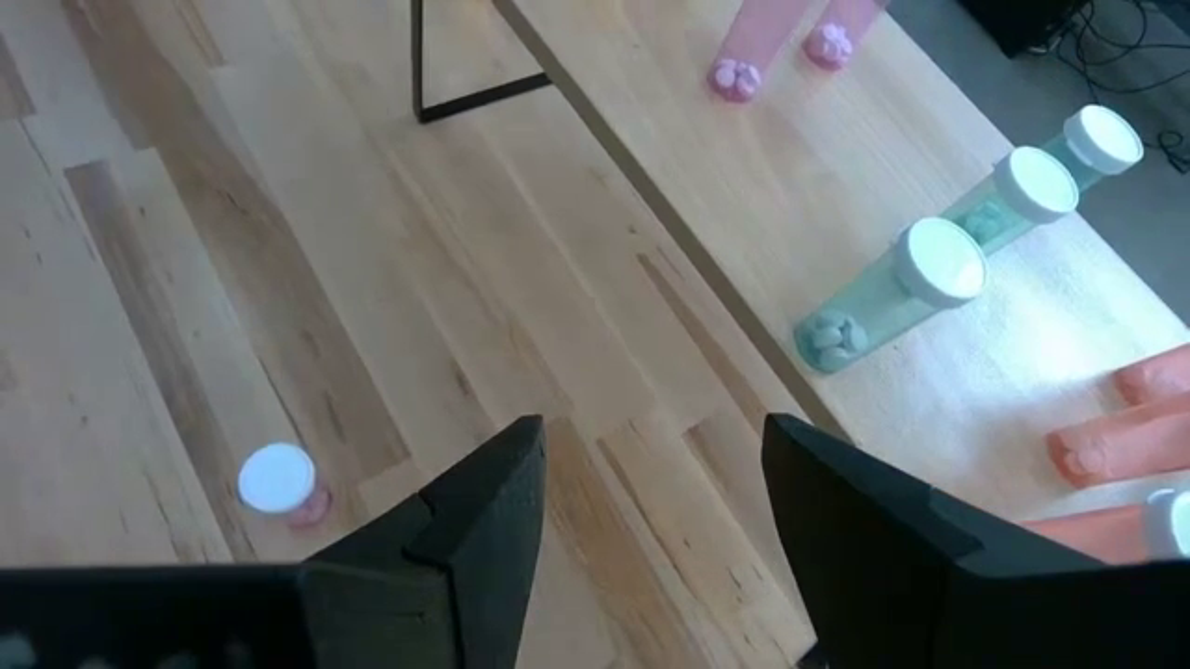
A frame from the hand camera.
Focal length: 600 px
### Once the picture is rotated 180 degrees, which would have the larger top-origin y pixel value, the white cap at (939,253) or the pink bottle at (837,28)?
The pink bottle.

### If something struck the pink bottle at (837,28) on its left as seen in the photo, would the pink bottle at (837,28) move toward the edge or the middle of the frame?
The edge.

